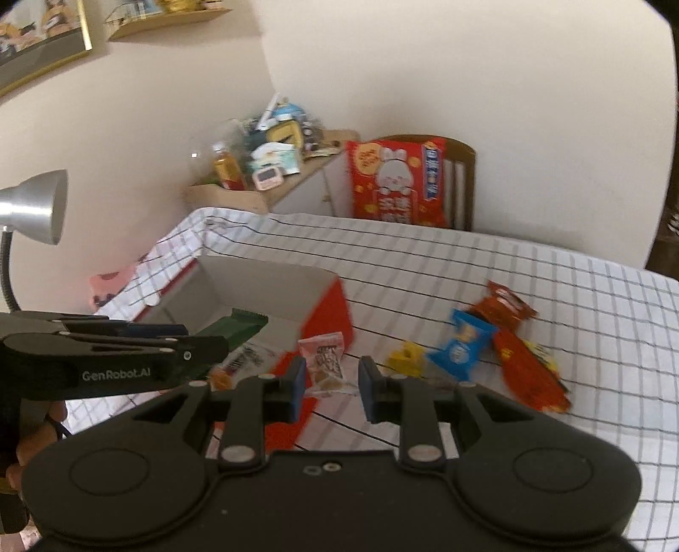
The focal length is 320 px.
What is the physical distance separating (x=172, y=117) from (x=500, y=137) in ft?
3.59

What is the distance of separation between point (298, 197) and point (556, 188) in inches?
35.91

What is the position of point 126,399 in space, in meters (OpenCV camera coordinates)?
(-0.339, 0.179, 0.414)

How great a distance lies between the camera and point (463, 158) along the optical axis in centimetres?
94.3

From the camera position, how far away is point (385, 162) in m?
1.03

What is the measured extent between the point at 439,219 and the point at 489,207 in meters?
0.22

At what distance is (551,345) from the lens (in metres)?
0.34

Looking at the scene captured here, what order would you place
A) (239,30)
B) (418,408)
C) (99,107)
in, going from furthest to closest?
1. (239,30)
2. (99,107)
3. (418,408)

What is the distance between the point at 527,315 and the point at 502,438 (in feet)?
1.21

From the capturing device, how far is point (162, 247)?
29.22 inches

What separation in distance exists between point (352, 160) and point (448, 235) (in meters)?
0.65

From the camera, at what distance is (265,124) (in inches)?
39.40

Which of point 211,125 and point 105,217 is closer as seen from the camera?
point 105,217

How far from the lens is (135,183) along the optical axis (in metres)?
0.75

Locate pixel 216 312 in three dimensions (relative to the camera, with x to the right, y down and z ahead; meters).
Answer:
(-0.211, 0.040, 0.541)

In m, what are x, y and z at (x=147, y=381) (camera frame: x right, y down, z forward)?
(-0.092, 0.045, 0.132)

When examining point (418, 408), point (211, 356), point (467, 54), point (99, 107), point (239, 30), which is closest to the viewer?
point (418, 408)

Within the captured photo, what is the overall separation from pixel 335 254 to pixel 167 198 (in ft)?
2.04

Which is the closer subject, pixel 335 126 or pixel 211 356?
pixel 211 356

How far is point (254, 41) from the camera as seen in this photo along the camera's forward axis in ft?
3.19

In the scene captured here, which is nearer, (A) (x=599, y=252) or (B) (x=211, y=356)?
(B) (x=211, y=356)

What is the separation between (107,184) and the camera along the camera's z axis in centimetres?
67.5

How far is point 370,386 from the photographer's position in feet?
0.33
